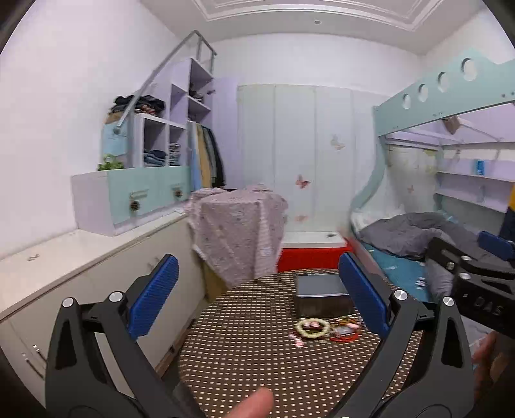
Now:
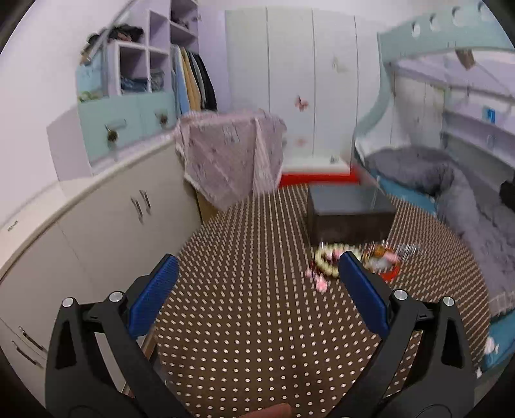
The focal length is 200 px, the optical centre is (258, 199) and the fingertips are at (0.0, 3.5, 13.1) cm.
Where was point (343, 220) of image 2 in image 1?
[320, 300]
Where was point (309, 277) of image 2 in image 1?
[291, 338]
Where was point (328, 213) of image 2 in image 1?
[309, 296]
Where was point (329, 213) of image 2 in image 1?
[309, 296]
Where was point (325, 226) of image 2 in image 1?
[306, 305]
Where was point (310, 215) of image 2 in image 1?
[295, 296]
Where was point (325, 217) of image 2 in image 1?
[306, 298]
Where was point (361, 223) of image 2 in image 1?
[335, 301]
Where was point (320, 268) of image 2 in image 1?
[299, 333]
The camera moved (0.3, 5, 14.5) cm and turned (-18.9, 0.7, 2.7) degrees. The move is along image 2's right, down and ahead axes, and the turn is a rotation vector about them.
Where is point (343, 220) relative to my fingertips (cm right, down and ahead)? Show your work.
Match in image 1: (320, 300)
Lens distortion: too large to triangulate
Depth by eye ≈ 27.7 cm
Right of the camera ≈ 12.7 cm
Down from the camera ≈ 3.2 cm
From the fingertips = (right, down, depth) - fingertips = (12.7, 3.2, 27.7) - (0.0, 3.5, 13.1) = (12.7, -0.3, 14.6) cm
Is that point where the fingertips would close? no
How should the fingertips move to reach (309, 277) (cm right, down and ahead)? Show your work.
Match in image 1: (291, 338)
Lens distortion: too large to triangulate
Depth by eye ≈ 25.2 cm
Right of the camera ≈ 6.9 cm
Down from the camera ≈ 10.8 cm
From the fingertips = (right, down, depth) - fingertips = (6.9, 10.8, 25.2) - (0.0, 3.5, 13.1) = (6.9, 7.3, 12.1) cm
Is that point where the fingertips would close? no
